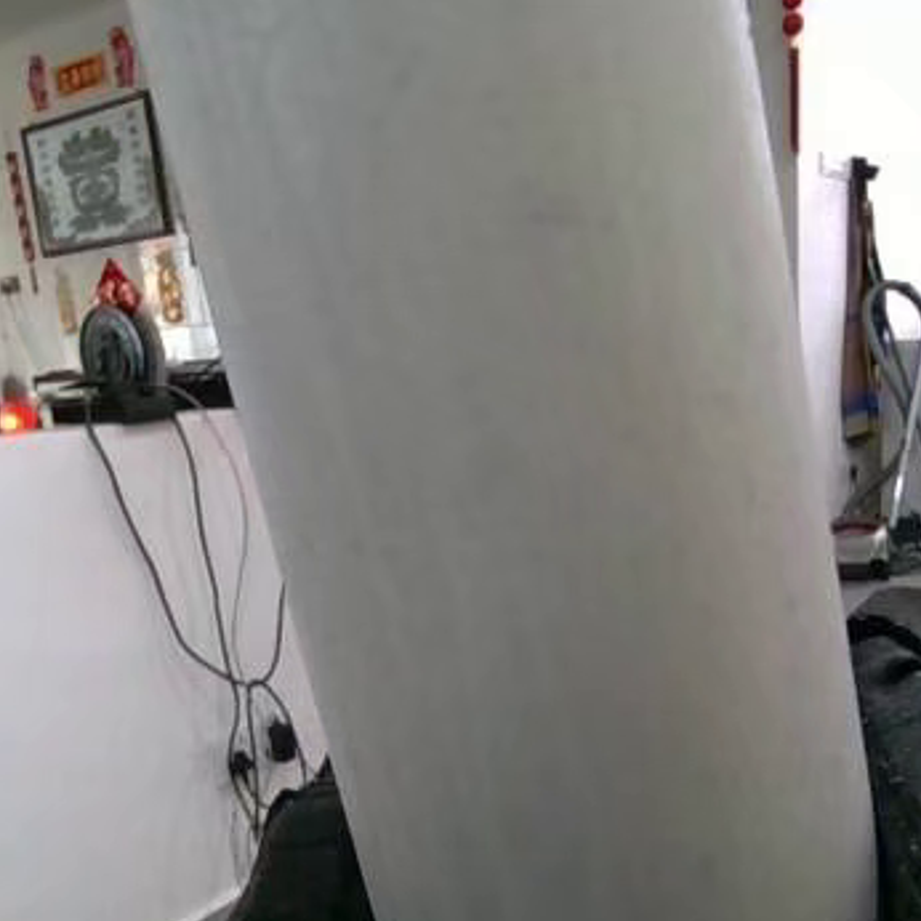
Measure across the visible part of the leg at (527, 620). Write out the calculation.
Real size ≈ 3.2 cm
Edge pixels: (307, 656), (835, 570)
Size in pixels = √((835 - 307)² + (656 - 570)²) = 535 px
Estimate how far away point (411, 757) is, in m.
0.061
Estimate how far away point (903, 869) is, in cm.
6.3
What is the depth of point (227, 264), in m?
0.058
